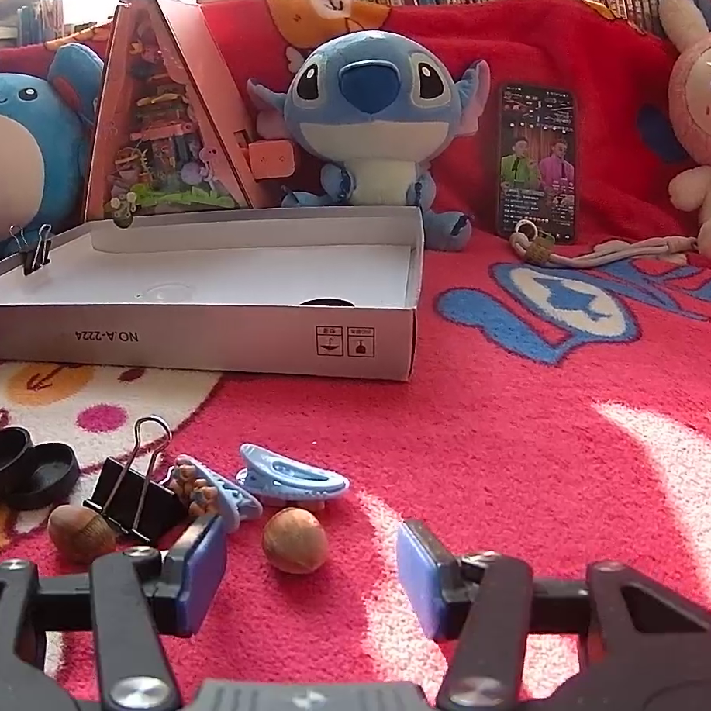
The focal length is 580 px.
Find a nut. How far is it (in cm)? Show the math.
Location: (294, 530)
Opposite edges: (262, 537), (328, 544)
Apparent span = √((328 − 262)² + (544 − 537)²) = 66 px
True span ≈ 1.9 cm
Distance = focal length × true span ÷ apparent span = 580 × 1.9 ÷ 66 = 16.7 cm
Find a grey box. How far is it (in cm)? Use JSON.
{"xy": [194, 340], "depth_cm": 27.2}
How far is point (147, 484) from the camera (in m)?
0.186
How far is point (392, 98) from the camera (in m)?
0.406
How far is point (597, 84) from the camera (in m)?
0.465
